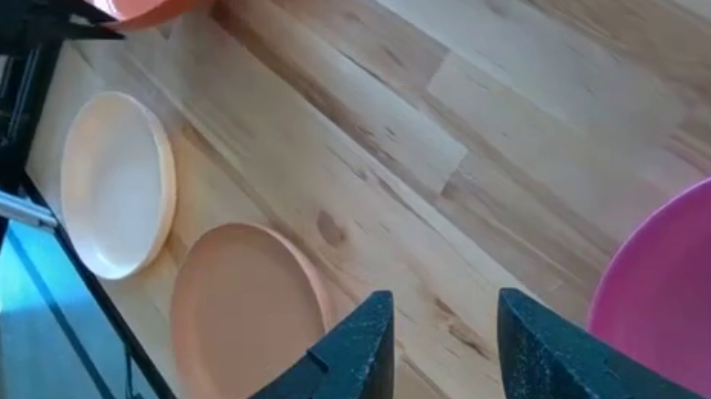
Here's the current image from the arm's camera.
depth from camera for the spot at (639, 222)
Options: 8 cm | 14 cm | 25 cm
Answer:
25 cm
Give me the depth of the spot at (444, 68).
Options: 72 cm | 48 cm | 32 cm | 108 cm
Answer:
32 cm
Hey, which is nearer the camera, the spot at (555, 338) or the spot at (512, 266)?
Options: the spot at (512, 266) | the spot at (555, 338)
Answer:
the spot at (555, 338)
What's the depth to the spot at (653, 0)?
Options: 12 cm | 25 cm
Answer:
25 cm
how far away is the spot at (534, 139) from the camera in this shot
Options: 87 cm | 151 cm | 50 cm | 28 cm
Answer:
28 cm
distance from camera to the spot at (26, 341)?
Options: 268 cm | 519 cm
Answer:
268 cm
